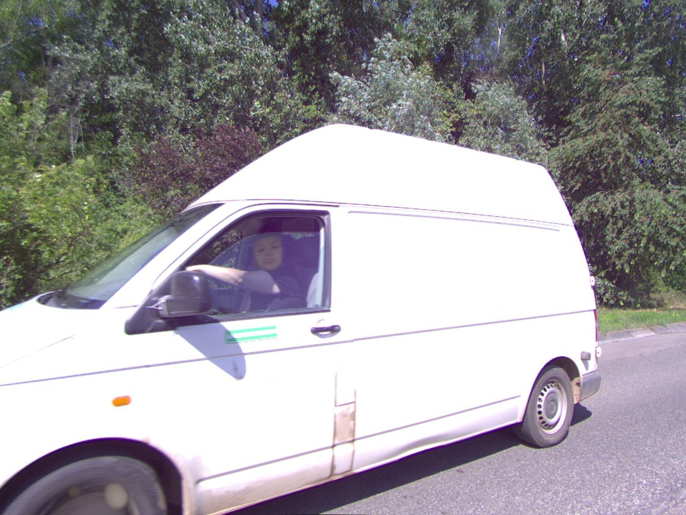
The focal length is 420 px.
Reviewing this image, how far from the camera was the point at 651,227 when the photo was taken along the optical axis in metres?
14.2

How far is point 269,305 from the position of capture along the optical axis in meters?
2.25

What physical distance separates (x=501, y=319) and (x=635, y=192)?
46.7 ft

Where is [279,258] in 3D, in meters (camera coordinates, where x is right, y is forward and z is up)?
(-0.38, 2.46, 0.00)

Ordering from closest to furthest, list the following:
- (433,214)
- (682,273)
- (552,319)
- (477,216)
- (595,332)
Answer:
(433,214) → (477,216) → (552,319) → (595,332) → (682,273)

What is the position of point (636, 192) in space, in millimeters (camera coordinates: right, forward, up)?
(9525, 14137, 2020)

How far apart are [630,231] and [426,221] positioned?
594 inches

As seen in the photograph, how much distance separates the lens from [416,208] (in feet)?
9.86

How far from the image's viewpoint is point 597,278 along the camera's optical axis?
415 cm

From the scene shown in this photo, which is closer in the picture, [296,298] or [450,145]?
[296,298]

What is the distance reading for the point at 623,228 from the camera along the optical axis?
14612 mm

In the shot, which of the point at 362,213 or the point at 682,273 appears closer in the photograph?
the point at 362,213

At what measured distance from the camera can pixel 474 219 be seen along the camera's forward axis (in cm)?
330

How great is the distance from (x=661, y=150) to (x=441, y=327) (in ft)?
51.4

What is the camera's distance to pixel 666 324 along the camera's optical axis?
34.3ft

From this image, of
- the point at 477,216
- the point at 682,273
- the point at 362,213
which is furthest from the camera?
the point at 682,273

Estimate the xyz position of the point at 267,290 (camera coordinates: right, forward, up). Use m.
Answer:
(-0.42, 2.28, -0.17)

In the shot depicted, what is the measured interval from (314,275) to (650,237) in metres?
16.1

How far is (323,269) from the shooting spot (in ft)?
9.46

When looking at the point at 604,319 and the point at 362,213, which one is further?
the point at 604,319

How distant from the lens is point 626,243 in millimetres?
15031

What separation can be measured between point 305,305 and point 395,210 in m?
0.94

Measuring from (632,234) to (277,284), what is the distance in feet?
48.5
